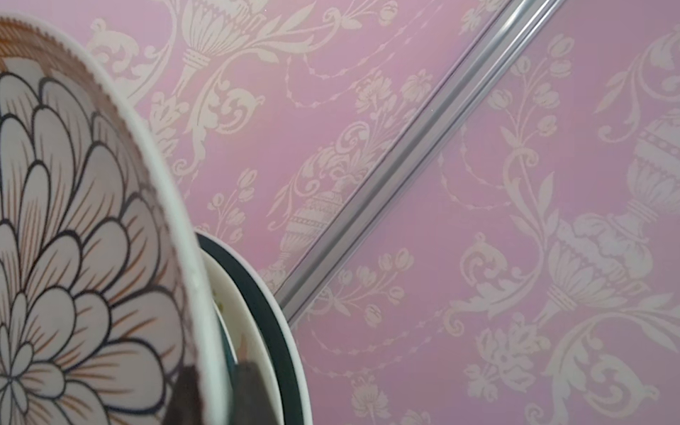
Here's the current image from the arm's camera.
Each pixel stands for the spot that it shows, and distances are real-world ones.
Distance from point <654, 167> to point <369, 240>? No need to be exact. About 29 cm
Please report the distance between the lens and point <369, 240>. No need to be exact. About 66 cm
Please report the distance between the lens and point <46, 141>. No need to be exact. About 13 cm
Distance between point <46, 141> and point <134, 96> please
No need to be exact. About 23 cm
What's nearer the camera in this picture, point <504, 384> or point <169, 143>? Point <169, 143>
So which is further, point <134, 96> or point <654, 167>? Point <654, 167>
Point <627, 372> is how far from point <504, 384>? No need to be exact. About 10 cm
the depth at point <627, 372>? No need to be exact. About 52 cm
